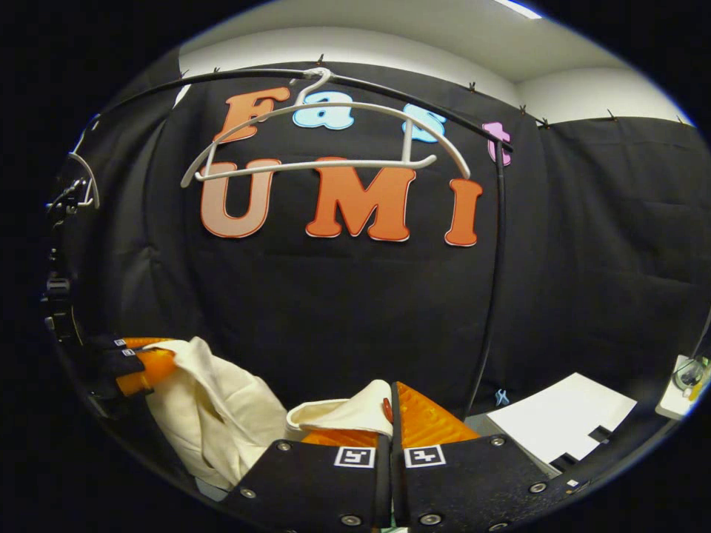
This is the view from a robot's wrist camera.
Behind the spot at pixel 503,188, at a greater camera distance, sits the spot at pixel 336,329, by 418 millimeters.
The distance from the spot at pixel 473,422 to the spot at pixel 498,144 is 1394 millimeters.
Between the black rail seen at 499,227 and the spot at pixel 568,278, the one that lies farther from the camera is the spot at pixel 568,278.
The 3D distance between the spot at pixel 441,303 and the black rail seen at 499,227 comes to 520 millimeters.
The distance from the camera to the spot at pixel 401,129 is 784 millimeters.
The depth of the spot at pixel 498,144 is 379 millimeters.
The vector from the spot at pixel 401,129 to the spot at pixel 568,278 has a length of 1134 millimeters.
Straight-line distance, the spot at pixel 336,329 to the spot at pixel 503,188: 743 millimeters.
